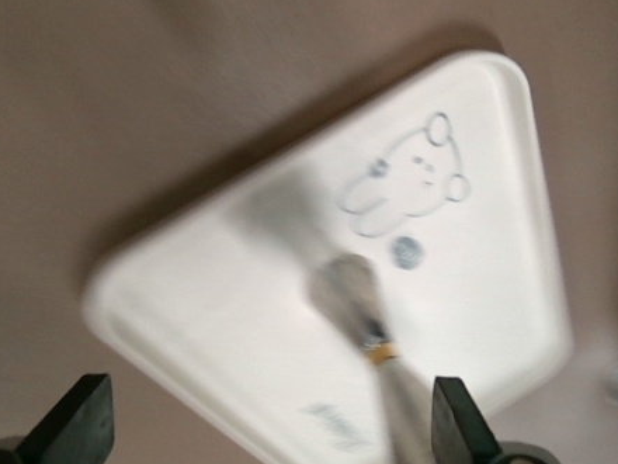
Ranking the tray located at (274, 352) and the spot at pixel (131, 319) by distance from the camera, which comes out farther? tray located at (274, 352)
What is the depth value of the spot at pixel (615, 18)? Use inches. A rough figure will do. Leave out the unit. 10
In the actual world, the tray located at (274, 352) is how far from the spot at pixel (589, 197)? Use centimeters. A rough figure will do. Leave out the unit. 21
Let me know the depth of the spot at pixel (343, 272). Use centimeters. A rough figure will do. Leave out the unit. 28
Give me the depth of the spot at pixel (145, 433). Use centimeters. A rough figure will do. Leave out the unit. 32
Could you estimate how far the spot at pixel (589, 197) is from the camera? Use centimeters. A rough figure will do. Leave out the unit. 33
